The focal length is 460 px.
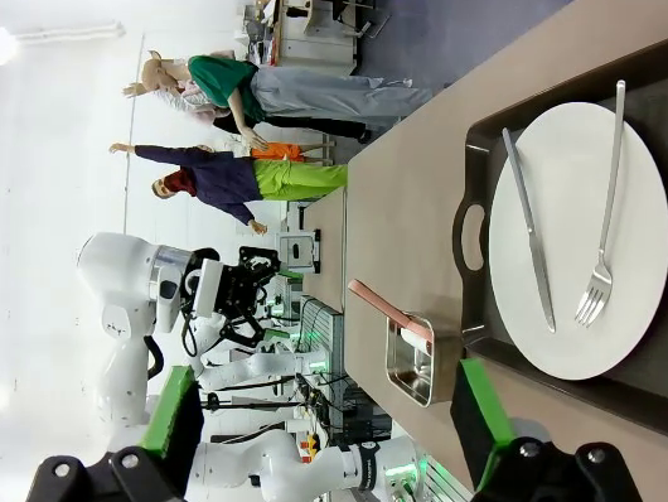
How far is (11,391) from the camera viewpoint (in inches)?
152.53

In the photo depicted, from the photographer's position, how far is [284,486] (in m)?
0.970

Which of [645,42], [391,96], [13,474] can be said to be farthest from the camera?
[13,474]

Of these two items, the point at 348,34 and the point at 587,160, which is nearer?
the point at 587,160

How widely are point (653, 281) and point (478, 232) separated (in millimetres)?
313

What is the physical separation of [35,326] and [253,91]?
11.904 ft

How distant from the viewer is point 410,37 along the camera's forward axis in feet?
9.426

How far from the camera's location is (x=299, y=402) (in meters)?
2.833

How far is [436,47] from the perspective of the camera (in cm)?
247.9

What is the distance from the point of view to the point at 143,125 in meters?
4.413

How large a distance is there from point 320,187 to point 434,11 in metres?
1.704

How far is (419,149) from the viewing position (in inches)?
31.30

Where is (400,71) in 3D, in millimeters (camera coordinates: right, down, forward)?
(475, -1291, 3096)

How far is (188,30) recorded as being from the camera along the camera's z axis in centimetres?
456.6

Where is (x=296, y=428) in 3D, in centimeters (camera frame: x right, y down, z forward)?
(-22.0, 104.5, 256.0)

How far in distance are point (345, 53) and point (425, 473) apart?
388.0 centimetres

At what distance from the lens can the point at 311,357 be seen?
7.387ft

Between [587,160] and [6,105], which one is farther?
[6,105]

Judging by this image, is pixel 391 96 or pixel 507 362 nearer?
pixel 507 362

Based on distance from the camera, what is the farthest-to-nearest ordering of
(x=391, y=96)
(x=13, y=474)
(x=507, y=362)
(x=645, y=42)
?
(x=13, y=474), (x=391, y=96), (x=507, y=362), (x=645, y=42)

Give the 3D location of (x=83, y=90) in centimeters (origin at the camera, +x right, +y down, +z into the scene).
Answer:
(-270.1, -174.0, 422.3)

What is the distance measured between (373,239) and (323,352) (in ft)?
4.534

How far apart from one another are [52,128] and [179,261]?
15.289ft
